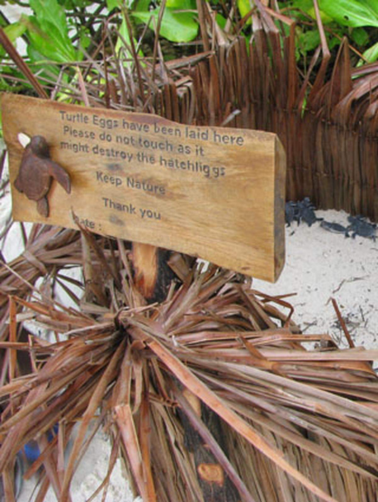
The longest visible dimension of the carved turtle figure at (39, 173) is 0.10 m.
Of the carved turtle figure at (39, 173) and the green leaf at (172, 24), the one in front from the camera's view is the carved turtle figure.
